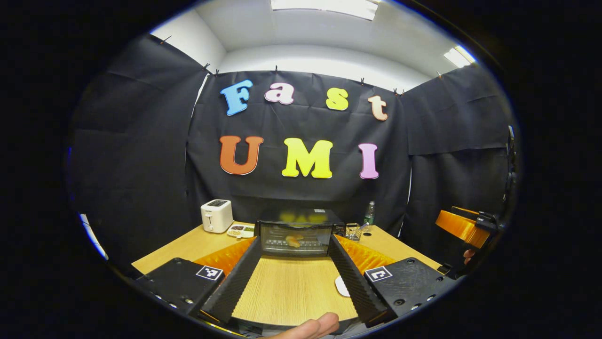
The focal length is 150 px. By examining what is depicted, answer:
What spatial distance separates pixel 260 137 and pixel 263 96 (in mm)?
406

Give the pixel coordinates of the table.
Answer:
[291, 292]

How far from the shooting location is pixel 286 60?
1078mm

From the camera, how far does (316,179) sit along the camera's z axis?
982 mm

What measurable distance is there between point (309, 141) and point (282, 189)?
1.342ft

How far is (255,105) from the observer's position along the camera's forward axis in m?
1.014

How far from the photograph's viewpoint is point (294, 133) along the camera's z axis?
1018mm

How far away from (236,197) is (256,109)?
0.736 m

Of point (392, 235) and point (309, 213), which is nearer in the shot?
point (309, 213)

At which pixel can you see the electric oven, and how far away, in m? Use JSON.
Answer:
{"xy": [296, 239], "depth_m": 0.485}

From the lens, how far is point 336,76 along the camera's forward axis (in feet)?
3.463

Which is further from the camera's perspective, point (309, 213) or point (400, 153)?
point (400, 153)

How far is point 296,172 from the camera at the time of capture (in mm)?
983

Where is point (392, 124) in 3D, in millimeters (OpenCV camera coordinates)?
(788, -459, 1015)

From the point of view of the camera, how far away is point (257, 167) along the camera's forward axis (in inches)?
38.13

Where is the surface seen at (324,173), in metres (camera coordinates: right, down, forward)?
(0.174, 0.008, 0.990)

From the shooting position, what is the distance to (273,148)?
996mm

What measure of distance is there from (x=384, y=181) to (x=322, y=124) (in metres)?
0.664
